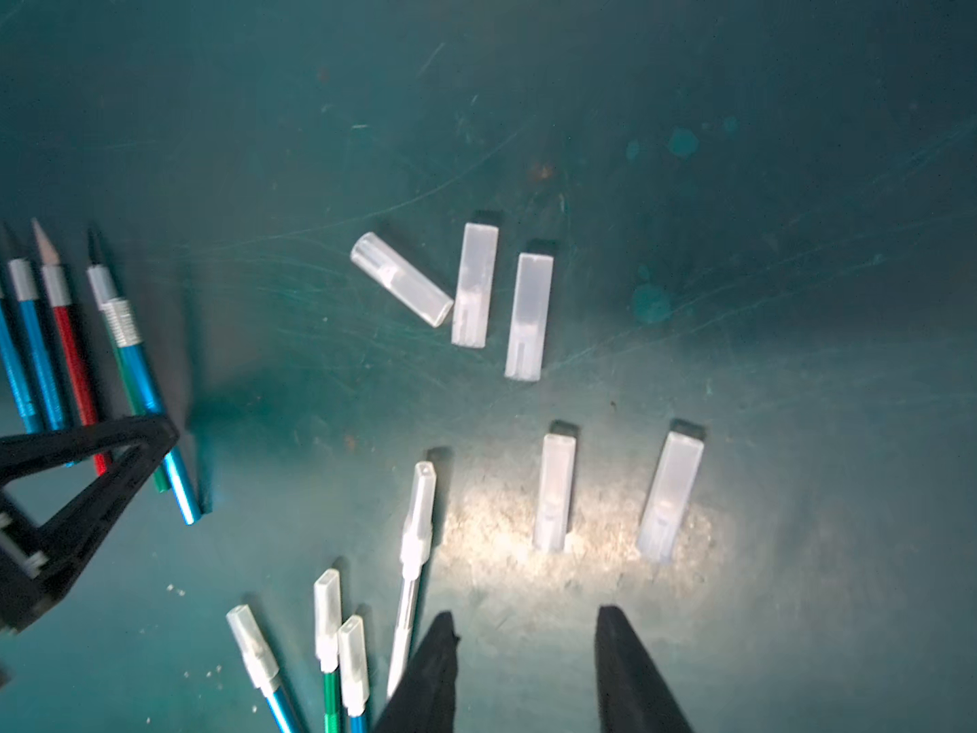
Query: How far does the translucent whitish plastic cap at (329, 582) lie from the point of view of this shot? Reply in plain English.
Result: The z-distance from the camera to the translucent whitish plastic cap at (329, 582) is 8.6 inches.
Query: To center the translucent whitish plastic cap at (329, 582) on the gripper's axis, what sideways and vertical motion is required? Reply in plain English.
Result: To center the translucent whitish plastic cap at (329, 582) on the tool axis, the gripper moves 3.6 inches left and 3.5 inches down.
